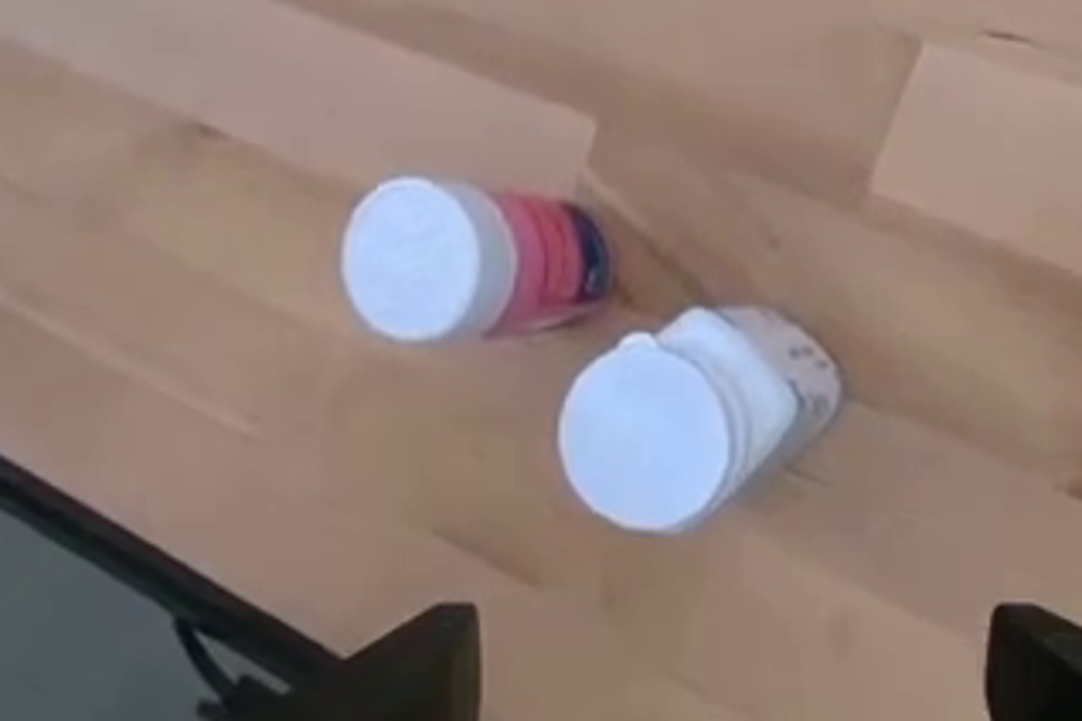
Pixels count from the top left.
In the real world, how wide is the pink bottle at 461,253? Answer: Looks like 3.5 centimeters.
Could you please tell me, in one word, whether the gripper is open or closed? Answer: Open
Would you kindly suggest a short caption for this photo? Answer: Two white-lidded containers on wood
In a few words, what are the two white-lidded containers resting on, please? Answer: A wooden surface
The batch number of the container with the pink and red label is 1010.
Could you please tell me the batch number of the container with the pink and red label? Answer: 1010
